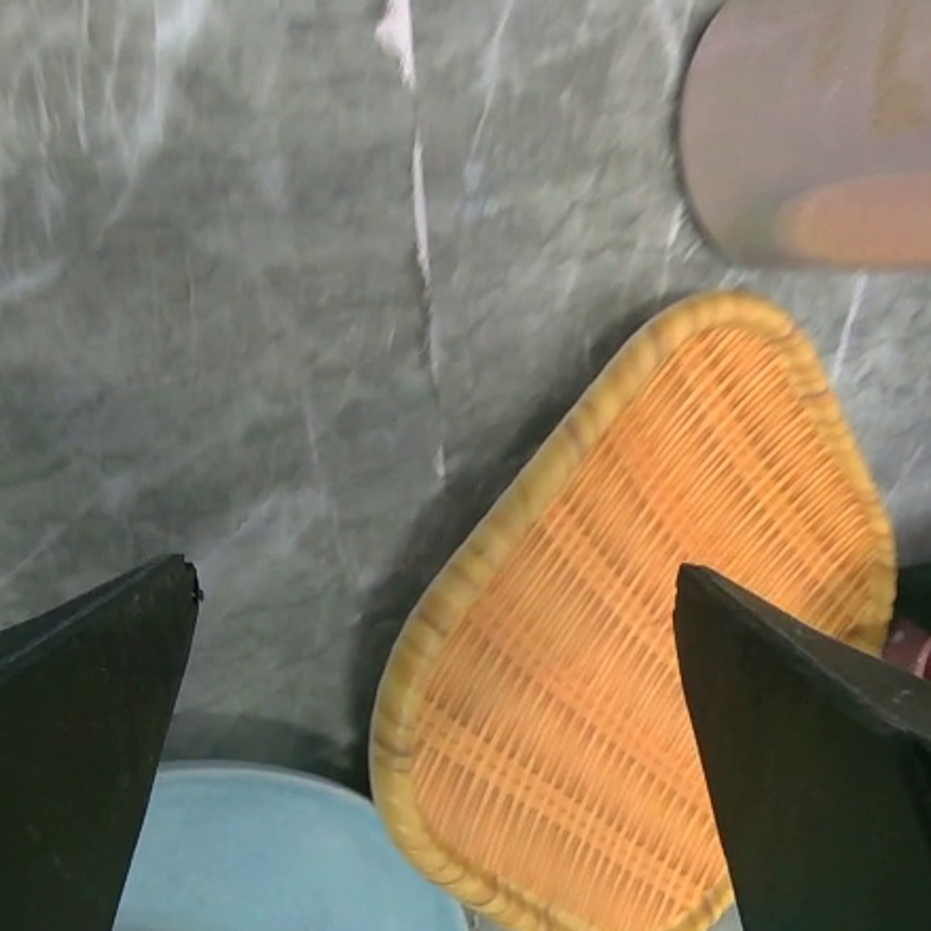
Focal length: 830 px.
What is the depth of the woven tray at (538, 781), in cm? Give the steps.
Actual size ≈ 19.6 cm
Edge pixels: (481, 910), (812, 351)
Size in pixels = √((812 − 481)² + (910 − 351)²) = 650 px
Distance = focal length × actual size / size in pixels = 830 × 19.6 / 650 = 25.0 cm
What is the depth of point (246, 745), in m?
0.206
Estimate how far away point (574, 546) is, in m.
0.235
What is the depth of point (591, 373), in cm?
24.7
